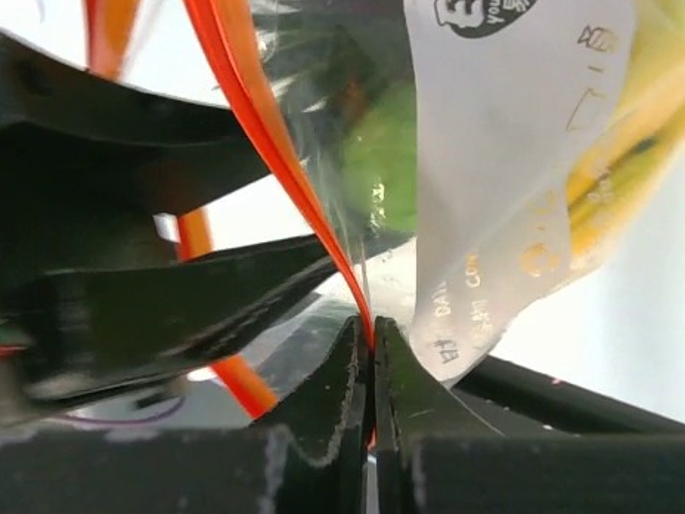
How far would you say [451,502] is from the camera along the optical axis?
3.1 cm

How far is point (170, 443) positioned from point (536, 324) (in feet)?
1.25

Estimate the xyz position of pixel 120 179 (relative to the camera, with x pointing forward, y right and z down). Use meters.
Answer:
(0.153, -0.059, -0.020)

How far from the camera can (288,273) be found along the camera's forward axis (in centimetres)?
15.8

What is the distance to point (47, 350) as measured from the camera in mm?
120

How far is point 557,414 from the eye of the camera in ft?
1.36

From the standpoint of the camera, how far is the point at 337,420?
0.08 meters

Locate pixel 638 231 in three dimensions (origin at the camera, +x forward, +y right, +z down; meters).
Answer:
(0.318, 0.169, -0.015)

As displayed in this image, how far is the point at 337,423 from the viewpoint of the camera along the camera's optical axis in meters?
0.08

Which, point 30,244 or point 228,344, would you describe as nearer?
point 30,244

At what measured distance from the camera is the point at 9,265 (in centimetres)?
12.1

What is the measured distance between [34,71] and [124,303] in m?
0.05

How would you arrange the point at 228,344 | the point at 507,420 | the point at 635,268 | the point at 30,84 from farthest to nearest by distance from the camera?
1. the point at 507,420
2. the point at 635,268
3. the point at 228,344
4. the point at 30,84

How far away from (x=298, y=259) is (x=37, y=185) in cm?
6.6

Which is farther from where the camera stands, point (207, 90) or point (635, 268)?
point (207, 90)

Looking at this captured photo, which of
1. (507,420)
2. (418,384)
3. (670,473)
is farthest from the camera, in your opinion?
(507,420)

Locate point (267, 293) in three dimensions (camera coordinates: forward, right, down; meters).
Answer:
(0.150, -0.020, 0.009)

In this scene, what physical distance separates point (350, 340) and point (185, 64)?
0.42 metres

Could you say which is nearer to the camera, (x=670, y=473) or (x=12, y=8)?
(x=670, y=473)

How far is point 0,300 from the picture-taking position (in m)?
0.12

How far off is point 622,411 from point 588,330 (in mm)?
68

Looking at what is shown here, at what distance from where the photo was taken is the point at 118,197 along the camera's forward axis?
0.522ft

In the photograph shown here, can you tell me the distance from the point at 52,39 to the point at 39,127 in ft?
1.77
